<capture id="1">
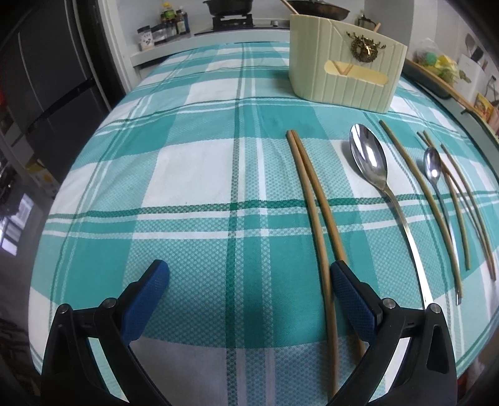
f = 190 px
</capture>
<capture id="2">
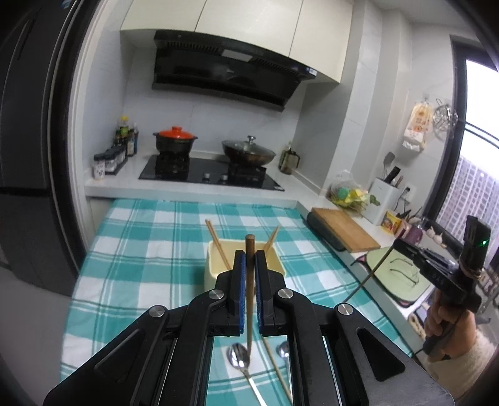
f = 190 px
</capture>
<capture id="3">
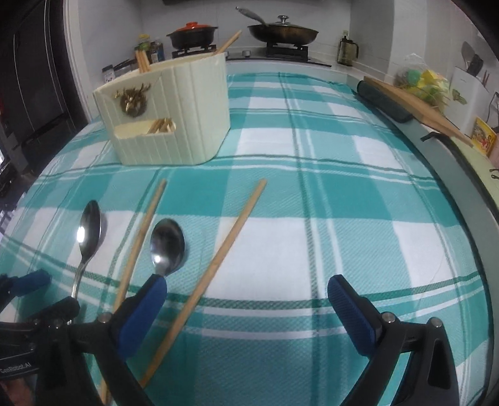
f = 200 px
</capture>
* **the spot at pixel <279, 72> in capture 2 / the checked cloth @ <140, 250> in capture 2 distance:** 44.3 inches
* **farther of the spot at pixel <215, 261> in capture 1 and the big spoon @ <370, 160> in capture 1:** The big spoon @ <370, 160> in capture 1
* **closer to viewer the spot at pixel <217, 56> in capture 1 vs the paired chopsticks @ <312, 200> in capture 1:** The paired chopsticks @ <312, 200> in capture 1
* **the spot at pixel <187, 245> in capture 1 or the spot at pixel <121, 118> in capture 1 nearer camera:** The spot at pixel <187, 245> in capture 1
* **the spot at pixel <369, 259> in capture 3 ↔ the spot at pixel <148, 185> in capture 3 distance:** 9.3 inches
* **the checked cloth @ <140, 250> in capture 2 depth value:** 19.2 inches
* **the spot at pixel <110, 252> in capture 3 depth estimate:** 5.8 inches
